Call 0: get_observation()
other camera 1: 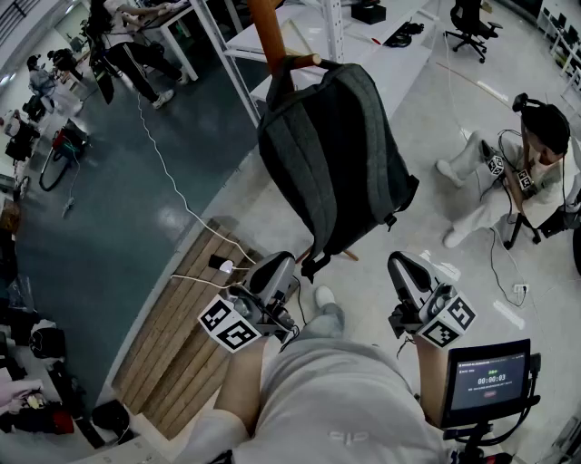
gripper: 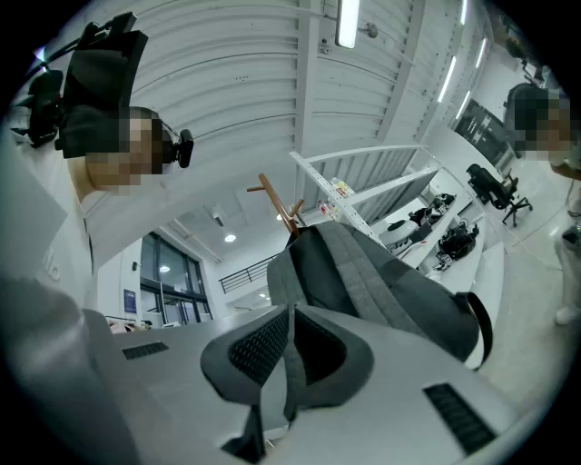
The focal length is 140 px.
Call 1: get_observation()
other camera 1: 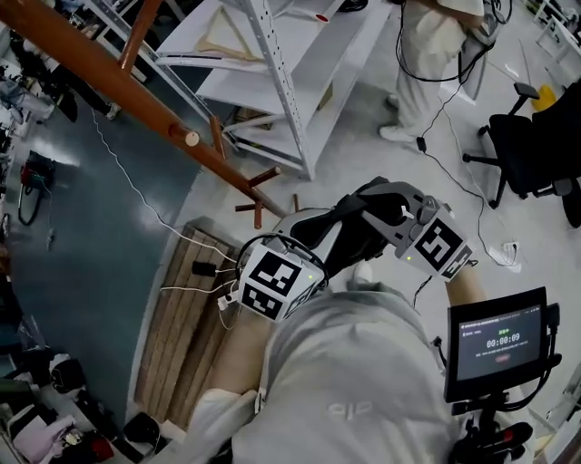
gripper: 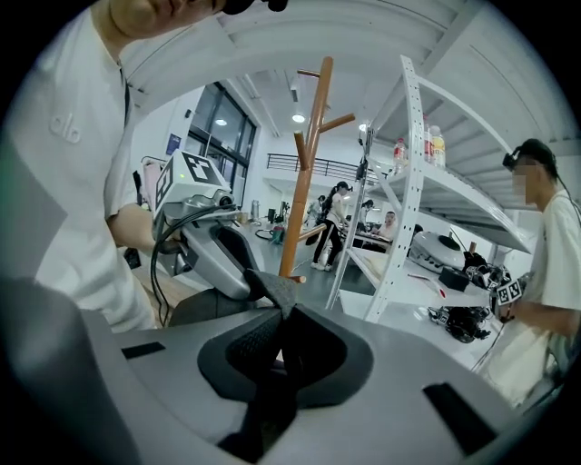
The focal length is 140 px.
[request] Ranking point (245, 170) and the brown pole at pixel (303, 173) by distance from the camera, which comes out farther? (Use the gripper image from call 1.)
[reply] Point (245, 170)
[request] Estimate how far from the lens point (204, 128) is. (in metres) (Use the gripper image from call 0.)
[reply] About 1.06 meters
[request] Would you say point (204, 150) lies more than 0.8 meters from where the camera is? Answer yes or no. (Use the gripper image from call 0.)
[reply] Yes
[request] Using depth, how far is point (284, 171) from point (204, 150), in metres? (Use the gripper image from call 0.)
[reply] About 1.16 meters
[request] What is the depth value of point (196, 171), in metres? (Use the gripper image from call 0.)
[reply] About 1.36 meters
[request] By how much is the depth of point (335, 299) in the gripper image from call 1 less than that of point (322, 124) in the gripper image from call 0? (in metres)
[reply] 0.55 meters
